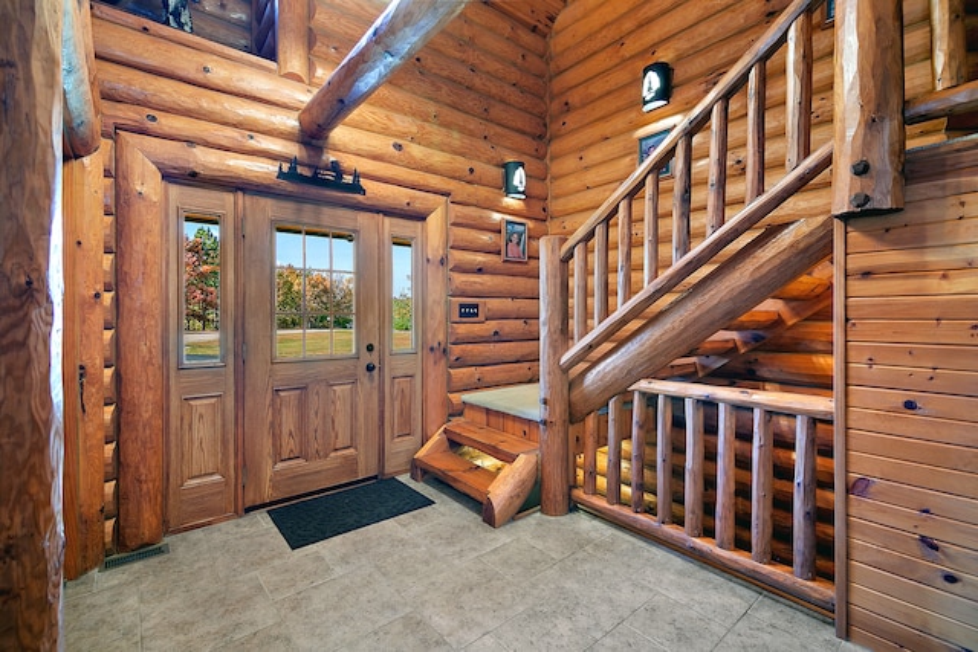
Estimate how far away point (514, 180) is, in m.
4.29
